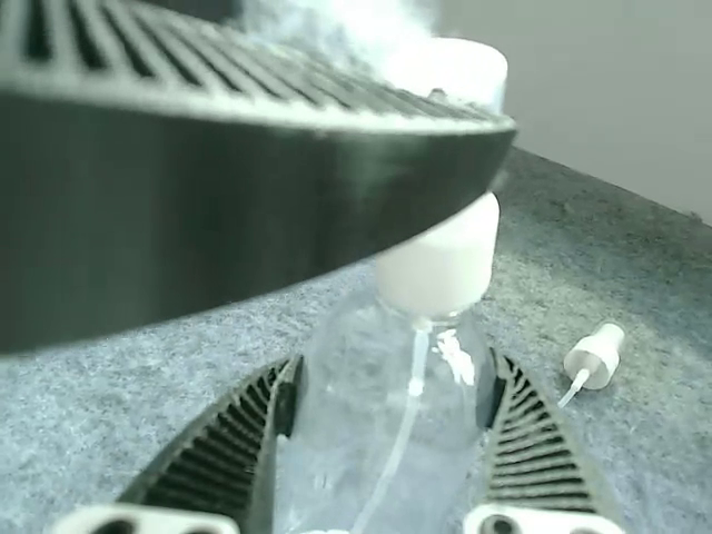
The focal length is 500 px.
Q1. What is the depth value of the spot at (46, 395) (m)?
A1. About 0.215 m.

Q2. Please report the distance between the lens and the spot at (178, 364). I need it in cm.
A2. I'd say 23.7 cm.

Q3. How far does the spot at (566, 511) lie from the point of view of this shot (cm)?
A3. Maybe 8.0 cm.

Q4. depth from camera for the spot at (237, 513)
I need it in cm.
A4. Approximately 8.3 cm.

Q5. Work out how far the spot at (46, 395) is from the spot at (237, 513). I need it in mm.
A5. Best guess: 177 mm.

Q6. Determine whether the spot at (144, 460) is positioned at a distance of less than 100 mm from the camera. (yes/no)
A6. No.

